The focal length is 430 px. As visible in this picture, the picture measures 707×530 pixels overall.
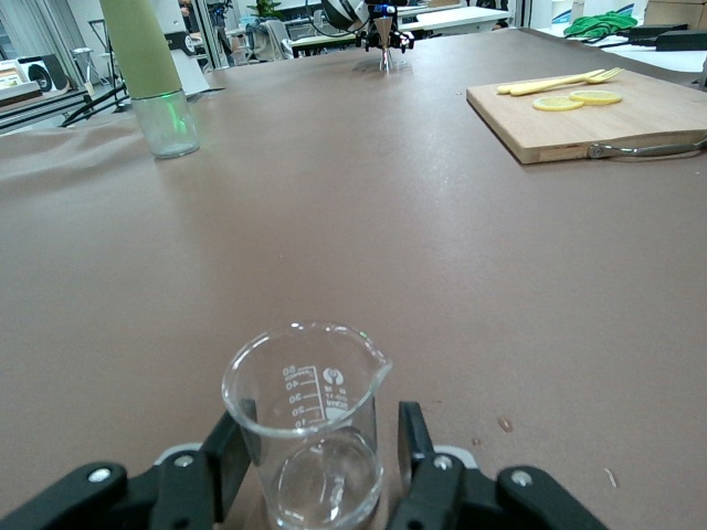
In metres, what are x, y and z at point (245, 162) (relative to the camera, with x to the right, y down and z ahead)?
(-0.139, -0.131, 0.537)

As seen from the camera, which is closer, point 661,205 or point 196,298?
point 196,298

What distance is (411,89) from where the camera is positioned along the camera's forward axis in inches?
31.61

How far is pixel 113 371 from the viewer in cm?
23.1

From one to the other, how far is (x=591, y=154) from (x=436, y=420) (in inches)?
13.12

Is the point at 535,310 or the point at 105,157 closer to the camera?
the point at 535,310

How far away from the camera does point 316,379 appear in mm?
149

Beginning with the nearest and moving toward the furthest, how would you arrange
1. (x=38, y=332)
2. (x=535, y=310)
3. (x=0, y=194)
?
(x=535, y=310) → (x=38, y=332) → (x=0, y=194)

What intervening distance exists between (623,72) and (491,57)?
18.15 inches

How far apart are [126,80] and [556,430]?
633mm

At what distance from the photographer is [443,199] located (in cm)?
36.5

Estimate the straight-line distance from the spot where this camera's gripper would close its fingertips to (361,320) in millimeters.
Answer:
84

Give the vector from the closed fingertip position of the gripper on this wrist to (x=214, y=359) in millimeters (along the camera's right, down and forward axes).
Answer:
(-65, -10, 65)

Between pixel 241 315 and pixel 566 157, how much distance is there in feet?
1.089

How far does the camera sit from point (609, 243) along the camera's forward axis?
27.5 centimetres

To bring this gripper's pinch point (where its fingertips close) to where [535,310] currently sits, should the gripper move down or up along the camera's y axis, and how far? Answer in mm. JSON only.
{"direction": "up", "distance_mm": 36}

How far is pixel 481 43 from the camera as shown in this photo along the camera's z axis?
1301 millimetres

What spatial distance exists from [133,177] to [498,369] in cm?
52.6

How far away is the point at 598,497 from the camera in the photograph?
0.471ft

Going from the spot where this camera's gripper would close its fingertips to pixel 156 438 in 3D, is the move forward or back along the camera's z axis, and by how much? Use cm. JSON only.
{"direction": "forward", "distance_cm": 2.5}

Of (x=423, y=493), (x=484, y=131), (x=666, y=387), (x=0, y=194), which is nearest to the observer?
(x=423, y=493)

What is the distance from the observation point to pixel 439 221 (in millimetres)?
332

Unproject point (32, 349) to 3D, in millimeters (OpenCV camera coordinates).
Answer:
(-197, 50, 257)

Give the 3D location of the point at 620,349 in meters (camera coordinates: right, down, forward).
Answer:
(0.123, 0.039, 0.198)

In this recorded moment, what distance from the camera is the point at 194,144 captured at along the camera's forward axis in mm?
626

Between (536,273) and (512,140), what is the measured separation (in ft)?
0.759

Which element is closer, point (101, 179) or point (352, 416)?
point (352, 416)
